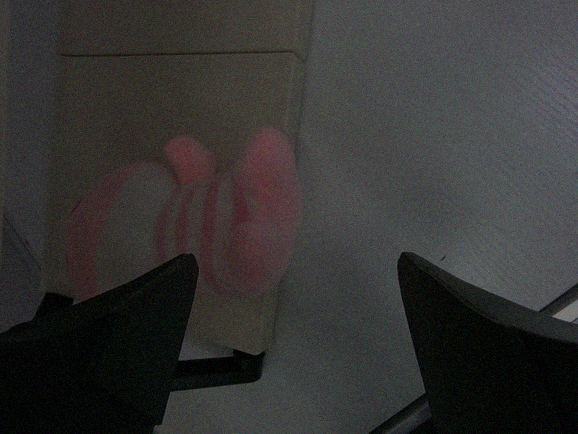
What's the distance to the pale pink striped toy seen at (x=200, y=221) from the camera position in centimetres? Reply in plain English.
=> The distance from the camera to the pale pink striped toy seen at (x=200, y=221) is 20.8 cm.
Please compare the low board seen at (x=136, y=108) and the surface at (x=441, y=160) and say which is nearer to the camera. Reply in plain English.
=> Checking the low board seen at (x=136, y=108) against the surface at (x=441, y=160), the one with less depth is the surface at (x=441, y=160).
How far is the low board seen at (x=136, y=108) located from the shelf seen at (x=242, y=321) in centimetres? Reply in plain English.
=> The Euclidean distance from the low board seen at (x=136, y=108) to the shelf seen at (x=242, y=321) measures 19.9 cm.
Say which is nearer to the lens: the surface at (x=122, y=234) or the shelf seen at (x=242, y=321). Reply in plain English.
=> The nearer to the camera, of the surface at (x=122, y=234) and the shelf seen at (x=242, y=321), is the surface at (x=122, y=234).
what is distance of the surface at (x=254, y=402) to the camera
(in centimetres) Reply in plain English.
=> From where the picture was taken, the surface at (x=254, y=402) is about 30.5 cm away.
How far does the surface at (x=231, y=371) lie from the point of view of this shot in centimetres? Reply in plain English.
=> By my estimate, the surface at (x=231, y=371) is 27.7 cm from the camera.
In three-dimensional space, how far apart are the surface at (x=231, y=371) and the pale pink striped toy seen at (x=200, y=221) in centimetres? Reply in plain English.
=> Going straight from the surface at (x=231, y=371) to the pale pink striped toy seen at (x=200, y=221) covers 13.7 cm.
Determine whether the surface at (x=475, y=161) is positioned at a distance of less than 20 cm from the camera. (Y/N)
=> N.
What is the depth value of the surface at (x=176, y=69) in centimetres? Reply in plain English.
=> In camera coordinates, the surface at (x=176, y=69) has a depth of 28.5 cm.
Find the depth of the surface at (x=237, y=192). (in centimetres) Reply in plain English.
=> Relative to the camera, the surface at (x=237, y=192) sits at a depth of 20.6 cm.
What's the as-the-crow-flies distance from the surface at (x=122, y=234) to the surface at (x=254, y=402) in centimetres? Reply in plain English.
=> Measured in 3D, the distance from the surface at (x=122, y=234) to the surface at (x=254, y=402) is 18.8 cm.
